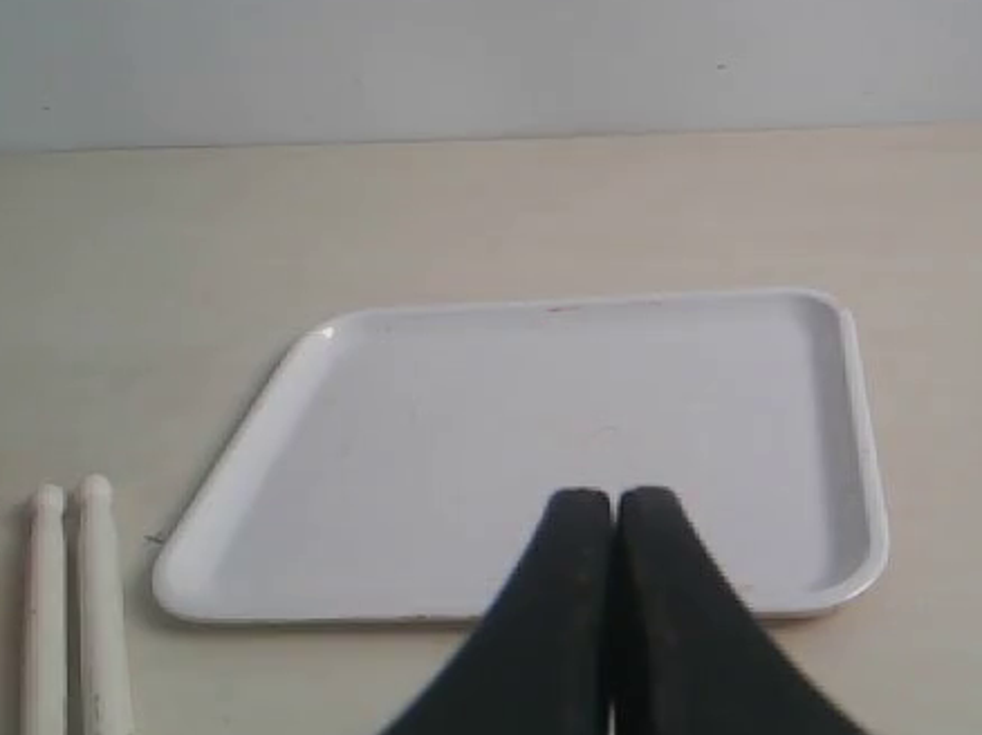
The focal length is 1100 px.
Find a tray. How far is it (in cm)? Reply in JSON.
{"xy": [297, 375], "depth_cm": 50.9}
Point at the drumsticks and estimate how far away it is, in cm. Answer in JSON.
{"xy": [106, 671], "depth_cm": 37.8}
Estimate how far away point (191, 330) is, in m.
0.573
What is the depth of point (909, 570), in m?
0.370
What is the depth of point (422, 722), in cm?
7.3
